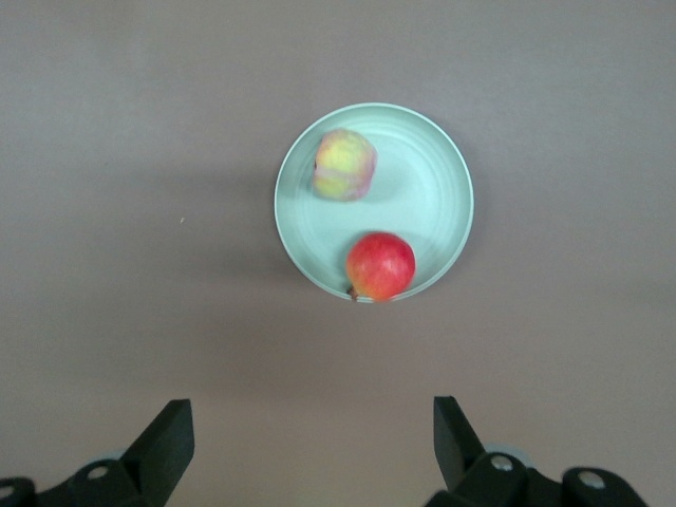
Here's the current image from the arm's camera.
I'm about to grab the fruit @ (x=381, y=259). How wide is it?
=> ~75 mm
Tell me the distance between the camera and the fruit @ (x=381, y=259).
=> ~434 mm
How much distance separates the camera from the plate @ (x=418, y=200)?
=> ~473 mm
